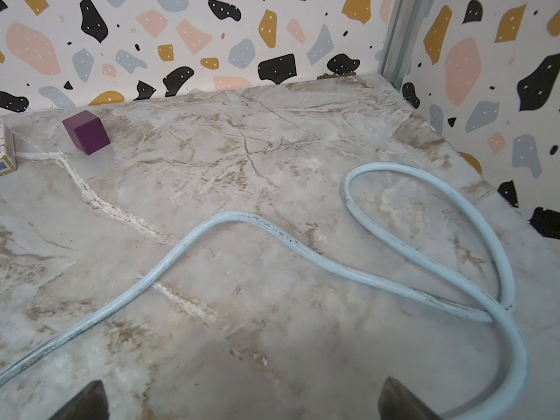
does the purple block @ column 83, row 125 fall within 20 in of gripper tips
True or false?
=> True.
